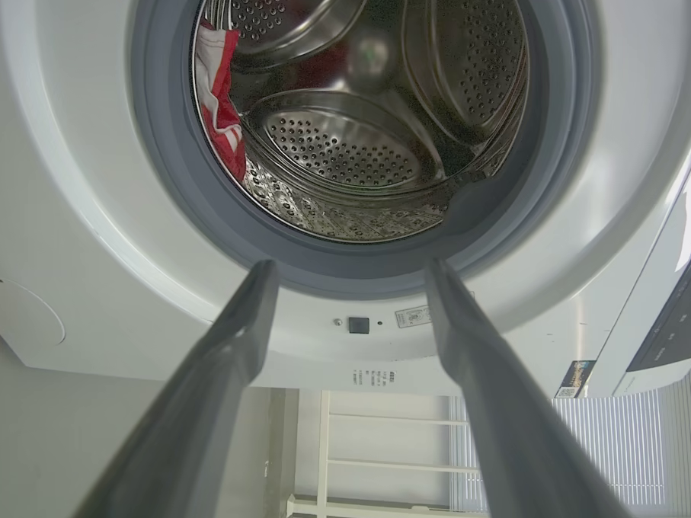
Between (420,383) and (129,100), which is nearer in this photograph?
(129,100)

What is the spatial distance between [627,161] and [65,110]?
0.440 m

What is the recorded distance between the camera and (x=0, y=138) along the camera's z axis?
0.294 meters

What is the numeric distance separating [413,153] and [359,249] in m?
0.369

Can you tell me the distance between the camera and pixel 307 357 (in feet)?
1.346

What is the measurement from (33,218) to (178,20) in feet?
0.747

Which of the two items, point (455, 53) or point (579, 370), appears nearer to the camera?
point (579, 370)

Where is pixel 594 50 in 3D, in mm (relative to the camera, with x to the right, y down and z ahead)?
(165, -138, 230)

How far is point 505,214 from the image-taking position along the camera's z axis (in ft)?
1.006

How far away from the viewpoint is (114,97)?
0.286m

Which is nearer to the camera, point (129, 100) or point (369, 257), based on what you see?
point (129, 100)

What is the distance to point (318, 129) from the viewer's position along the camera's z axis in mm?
693

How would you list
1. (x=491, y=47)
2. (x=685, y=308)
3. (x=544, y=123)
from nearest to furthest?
1. (x=544, y=123)
2. (x=685, y=308)
3. (x=491, y=47)

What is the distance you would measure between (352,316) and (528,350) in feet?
0.595

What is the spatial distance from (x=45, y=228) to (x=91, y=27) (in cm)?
18.7

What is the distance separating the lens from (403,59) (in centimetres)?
59.8

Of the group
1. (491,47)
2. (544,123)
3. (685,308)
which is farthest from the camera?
(491,47)

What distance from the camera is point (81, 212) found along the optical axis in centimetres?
32.9

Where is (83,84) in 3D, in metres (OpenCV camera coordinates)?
(-0.201, -0.134, 0.281)

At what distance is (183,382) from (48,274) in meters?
0.405

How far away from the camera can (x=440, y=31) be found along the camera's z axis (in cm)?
55.6

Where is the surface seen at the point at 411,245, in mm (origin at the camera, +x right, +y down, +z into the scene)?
(69, -14, 387)

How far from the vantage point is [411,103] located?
0.637 m
